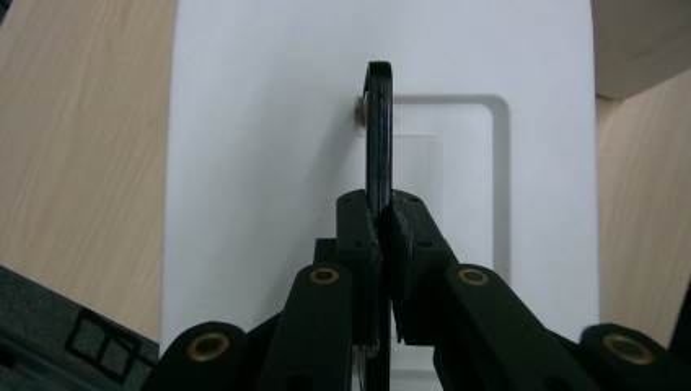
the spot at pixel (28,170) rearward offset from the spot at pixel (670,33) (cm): 13
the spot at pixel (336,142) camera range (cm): 13
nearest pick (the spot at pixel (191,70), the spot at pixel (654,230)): spot at pixel (191,70)
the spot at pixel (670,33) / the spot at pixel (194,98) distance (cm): 23
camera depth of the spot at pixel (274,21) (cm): 13
